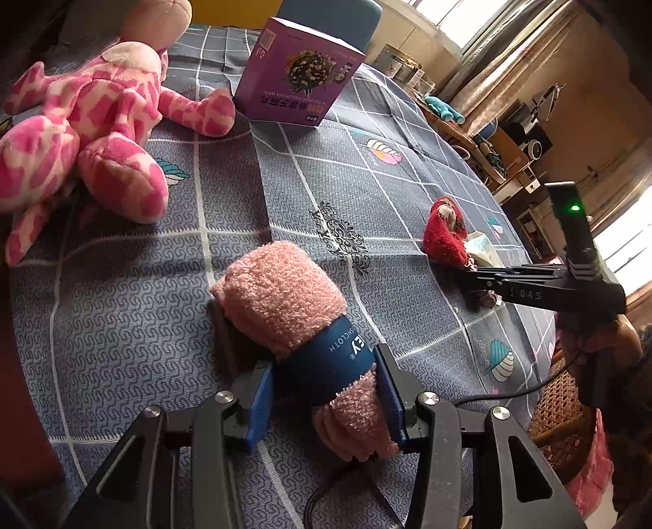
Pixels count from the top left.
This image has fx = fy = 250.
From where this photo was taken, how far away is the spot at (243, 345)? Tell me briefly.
It's about 118mm away.

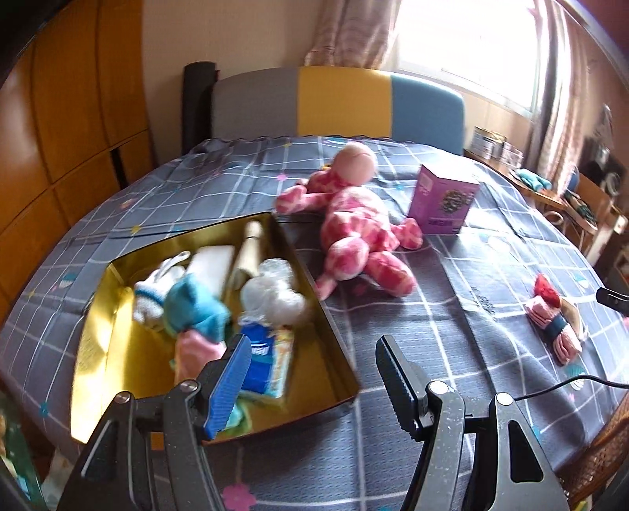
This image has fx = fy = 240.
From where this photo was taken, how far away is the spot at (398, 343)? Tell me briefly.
It's about 237mm away.

